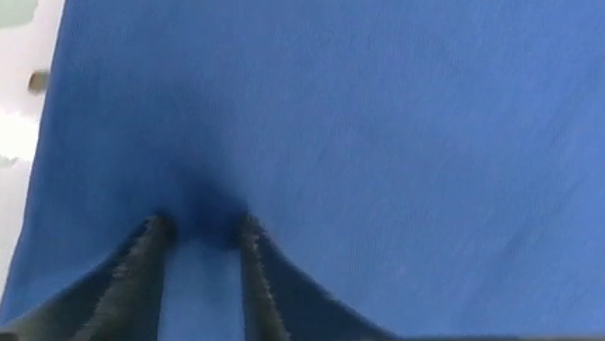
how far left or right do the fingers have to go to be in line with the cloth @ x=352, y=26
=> right 1.5in
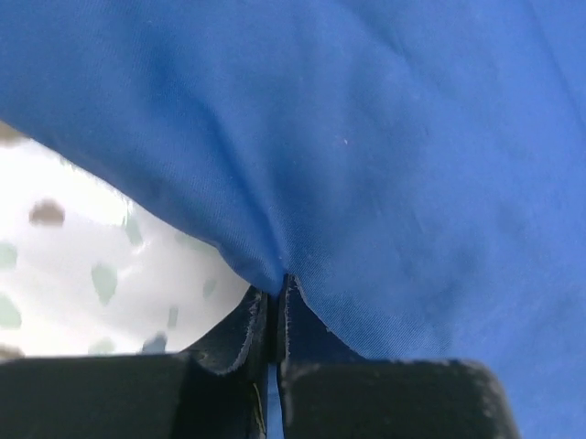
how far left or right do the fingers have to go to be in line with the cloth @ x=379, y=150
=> right 1.6in
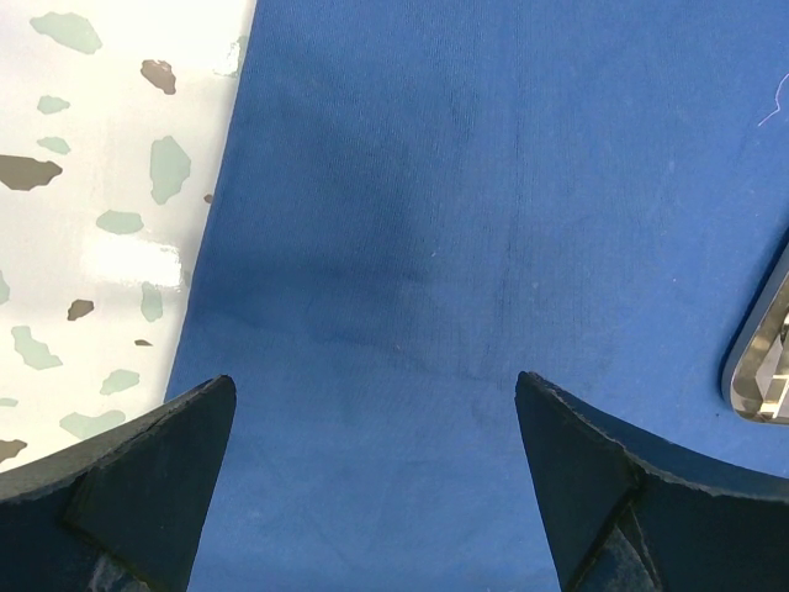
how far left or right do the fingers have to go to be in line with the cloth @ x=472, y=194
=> right 1.4in
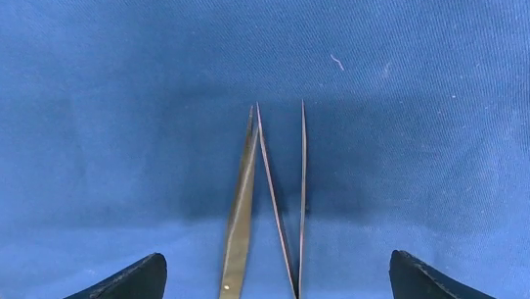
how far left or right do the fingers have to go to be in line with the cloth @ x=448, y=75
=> right 2.3in
